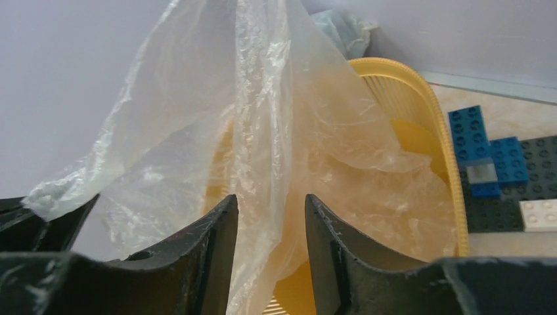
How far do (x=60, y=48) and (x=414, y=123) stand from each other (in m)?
0.632

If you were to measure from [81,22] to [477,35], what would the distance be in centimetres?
69.0

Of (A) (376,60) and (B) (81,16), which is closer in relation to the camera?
(A) (376,60)

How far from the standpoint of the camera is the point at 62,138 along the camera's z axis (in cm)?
58.9

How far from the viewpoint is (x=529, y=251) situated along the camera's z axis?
365 millimetres

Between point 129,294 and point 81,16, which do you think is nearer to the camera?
point 129,294

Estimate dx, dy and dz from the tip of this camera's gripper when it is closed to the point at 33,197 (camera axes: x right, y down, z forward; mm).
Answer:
(-193, 10, 76)

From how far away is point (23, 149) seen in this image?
1.817 feet

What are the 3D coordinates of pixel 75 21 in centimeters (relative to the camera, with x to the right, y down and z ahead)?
(-38.7, -26.4, 53.5)

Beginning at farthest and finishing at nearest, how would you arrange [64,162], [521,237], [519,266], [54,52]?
[64,162], [54,52], [521,237], [519,266]

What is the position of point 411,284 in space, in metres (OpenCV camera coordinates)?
(0.019, 0.017, 0.039)

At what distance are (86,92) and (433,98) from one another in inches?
25.50

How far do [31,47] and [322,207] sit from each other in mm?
649

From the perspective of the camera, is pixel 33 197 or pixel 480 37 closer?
pixel 33 197

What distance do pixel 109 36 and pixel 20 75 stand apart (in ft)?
0.563

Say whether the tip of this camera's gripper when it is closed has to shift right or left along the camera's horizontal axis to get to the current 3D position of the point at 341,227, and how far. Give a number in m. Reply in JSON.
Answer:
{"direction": "right", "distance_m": 0.026}

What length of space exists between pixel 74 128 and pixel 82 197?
47.5 centimetres

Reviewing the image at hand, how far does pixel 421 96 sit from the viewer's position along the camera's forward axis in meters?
0.230

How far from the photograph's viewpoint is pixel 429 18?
42.9 centimetres

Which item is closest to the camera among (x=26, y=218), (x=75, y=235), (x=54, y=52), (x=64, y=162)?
(x=26, y=218)

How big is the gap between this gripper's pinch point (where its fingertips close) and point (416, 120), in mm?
219

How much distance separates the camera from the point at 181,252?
2.94 inches

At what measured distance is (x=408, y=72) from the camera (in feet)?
0.739

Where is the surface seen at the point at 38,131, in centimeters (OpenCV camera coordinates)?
(-47.9, -5.6, 55.9)

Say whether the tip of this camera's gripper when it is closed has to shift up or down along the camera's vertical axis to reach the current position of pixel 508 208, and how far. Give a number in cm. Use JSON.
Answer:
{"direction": "down", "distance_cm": 4.6}

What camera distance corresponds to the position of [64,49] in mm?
539

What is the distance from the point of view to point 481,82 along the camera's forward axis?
474 millimetres
